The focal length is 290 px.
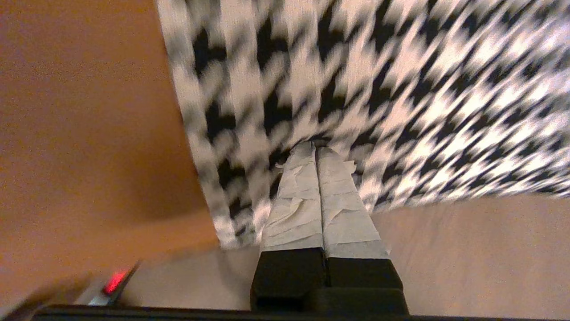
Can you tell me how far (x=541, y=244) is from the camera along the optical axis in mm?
1015

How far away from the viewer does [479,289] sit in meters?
0.95

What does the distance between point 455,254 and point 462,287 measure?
11.2cm

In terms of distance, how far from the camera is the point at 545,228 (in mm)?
1019

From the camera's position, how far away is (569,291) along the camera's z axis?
3.283 ft

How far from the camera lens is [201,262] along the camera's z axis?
2.533 feet

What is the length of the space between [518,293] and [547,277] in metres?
0.13

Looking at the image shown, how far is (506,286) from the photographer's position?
976 millimetres

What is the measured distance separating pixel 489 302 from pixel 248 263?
2.671 feet

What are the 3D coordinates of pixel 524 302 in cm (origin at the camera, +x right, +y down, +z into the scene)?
(82.0, 46.9, 97.3)

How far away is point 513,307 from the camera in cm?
96.3

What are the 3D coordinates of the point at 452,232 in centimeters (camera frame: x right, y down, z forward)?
(55.5, 22.4, 94.3)

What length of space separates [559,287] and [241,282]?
3.609ft

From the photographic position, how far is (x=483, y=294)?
951 mm

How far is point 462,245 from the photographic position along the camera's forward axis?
0.95m

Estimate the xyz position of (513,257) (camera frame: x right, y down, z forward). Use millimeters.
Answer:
(796, 319, 987)

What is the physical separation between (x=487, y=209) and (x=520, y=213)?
0.13 meters

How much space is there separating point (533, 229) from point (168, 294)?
1.21m
